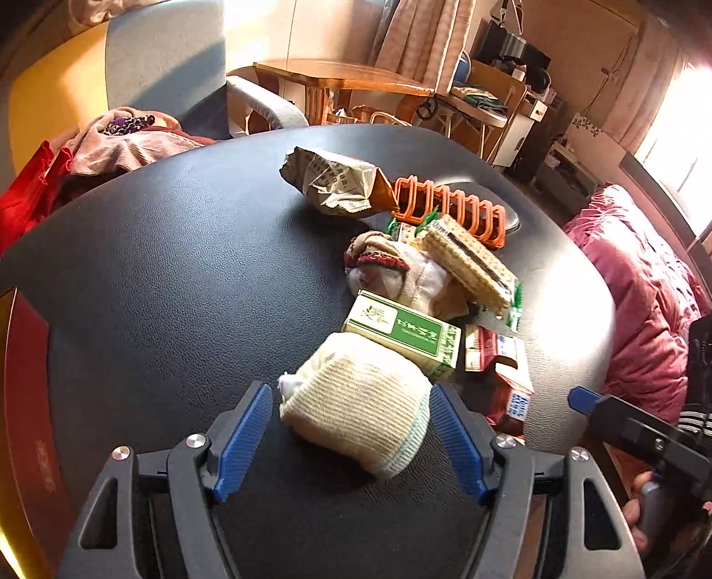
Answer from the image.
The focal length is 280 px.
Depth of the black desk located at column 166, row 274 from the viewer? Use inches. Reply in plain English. In this image, the depth of the black desk located at column 166, row 274 is roughly 7 inches.
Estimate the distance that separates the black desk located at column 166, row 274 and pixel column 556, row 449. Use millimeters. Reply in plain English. The straight-line distance between the black desk located at column 166, row 274 and pixel column 556, row 449 is 357 millimeters.
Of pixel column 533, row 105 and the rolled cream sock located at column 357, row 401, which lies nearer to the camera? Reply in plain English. Of the two, pixel column 533, row 105 and the rolled cream sock located at column 357, row 401, the one nearest the camera is the rolled cream sock located at column 357, row 401.
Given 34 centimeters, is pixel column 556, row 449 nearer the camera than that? Yes.
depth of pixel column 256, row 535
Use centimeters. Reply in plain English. Pixel column 256, row 535 is at a depth of 10 centimeters.
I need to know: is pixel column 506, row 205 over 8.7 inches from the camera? Yes.
